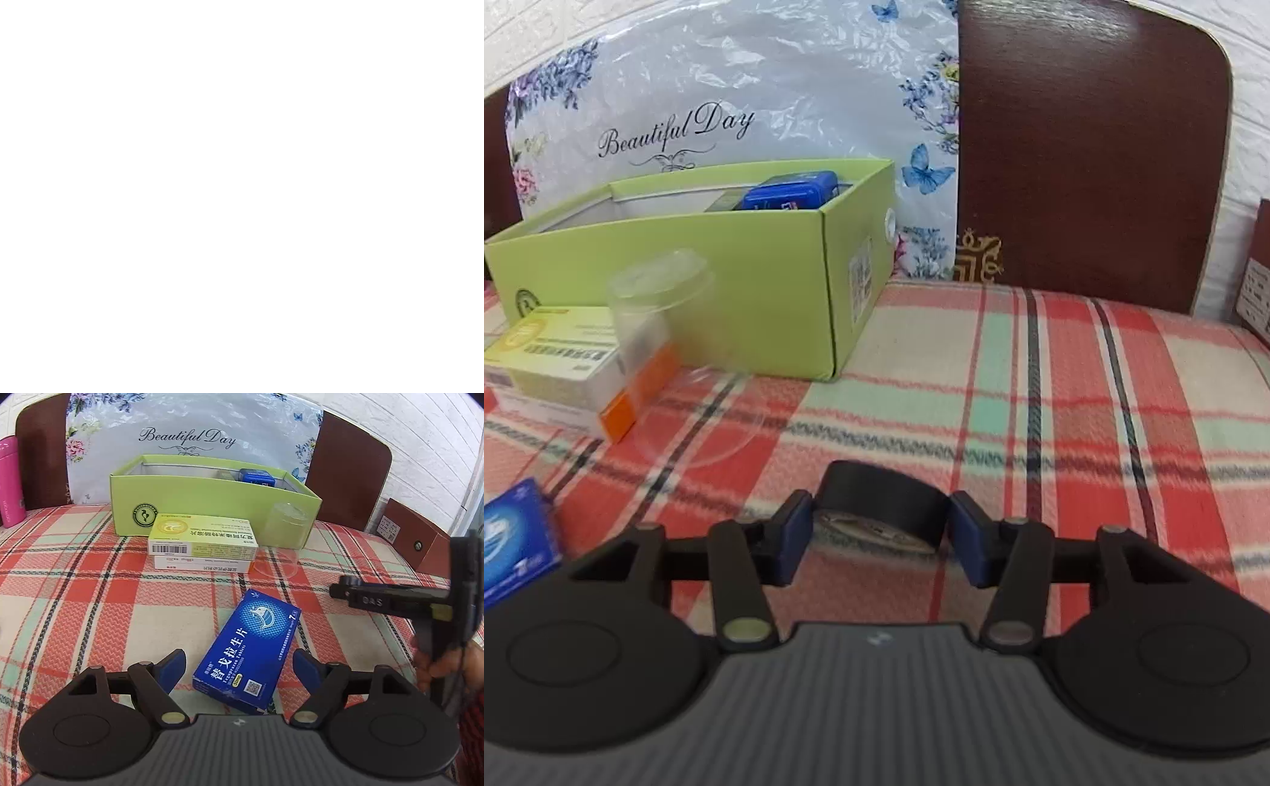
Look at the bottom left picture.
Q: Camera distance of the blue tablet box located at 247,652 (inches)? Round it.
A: 7 in.
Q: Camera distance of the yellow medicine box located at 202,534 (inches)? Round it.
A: 9 in.
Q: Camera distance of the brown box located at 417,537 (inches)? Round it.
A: 15 in.
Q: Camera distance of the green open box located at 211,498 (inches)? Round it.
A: 10 in.
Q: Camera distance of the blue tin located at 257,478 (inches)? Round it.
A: 13 in.
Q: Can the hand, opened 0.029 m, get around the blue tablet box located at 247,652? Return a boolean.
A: False
